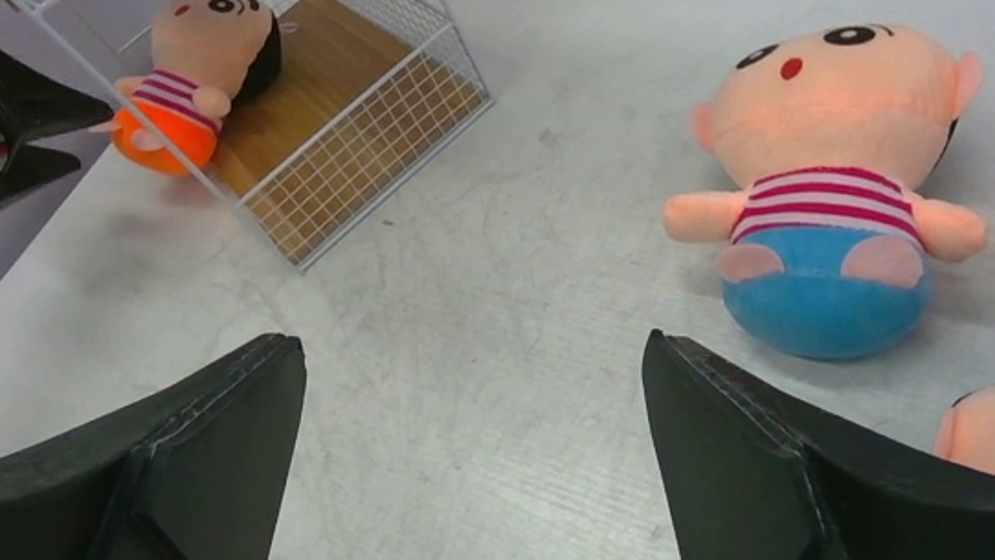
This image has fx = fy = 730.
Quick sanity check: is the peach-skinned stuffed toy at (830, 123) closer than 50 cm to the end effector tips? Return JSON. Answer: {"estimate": true}
